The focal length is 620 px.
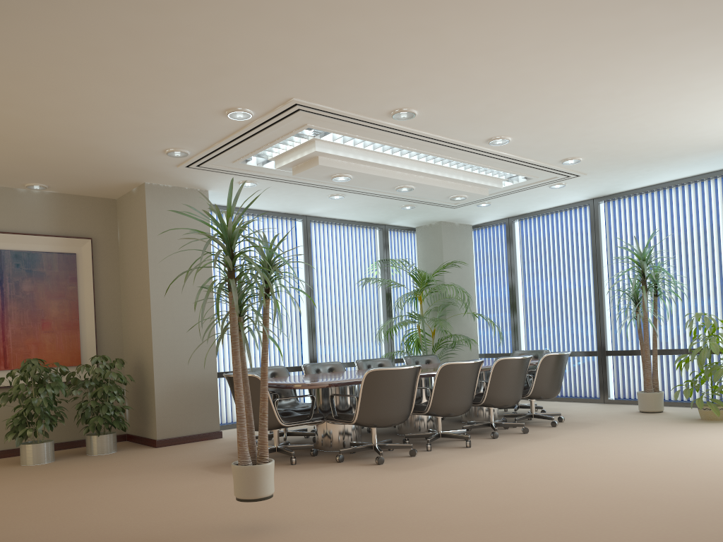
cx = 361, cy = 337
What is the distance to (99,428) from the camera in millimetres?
6777

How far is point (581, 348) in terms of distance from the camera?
955cm

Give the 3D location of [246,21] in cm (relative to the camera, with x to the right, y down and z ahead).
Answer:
(-69, -190, 374)

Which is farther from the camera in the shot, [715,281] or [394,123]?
[715,281]

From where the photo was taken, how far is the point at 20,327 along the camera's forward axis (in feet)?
23.1

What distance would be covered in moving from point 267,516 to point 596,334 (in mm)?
6776

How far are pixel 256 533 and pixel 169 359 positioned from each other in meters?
4.06

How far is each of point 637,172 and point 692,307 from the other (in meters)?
1.99

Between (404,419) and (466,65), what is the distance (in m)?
2.99

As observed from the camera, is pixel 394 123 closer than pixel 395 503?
No

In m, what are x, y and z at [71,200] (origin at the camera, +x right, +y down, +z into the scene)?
(-3.49, -1.64, 7.50)

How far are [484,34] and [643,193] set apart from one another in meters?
5.65

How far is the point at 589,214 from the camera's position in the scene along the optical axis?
9.37 m

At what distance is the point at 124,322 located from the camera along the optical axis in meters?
7.77

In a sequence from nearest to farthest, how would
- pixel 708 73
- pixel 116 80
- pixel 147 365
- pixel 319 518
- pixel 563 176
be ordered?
pixel 319 518, pixel 116 80, pixel 708 73, pixel 147 365, pixel 563 176

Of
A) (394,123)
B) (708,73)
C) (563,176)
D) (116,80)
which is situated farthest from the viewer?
(563,176)

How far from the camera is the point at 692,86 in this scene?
5.10 m

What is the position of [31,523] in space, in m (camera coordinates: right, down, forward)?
(-2.18, 1.23, 4.10)

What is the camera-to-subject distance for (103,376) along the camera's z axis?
6715 mm

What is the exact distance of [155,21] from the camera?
3686mm

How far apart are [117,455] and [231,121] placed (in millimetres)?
3718

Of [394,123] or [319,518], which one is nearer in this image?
[319,518]

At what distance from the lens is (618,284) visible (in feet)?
29.9
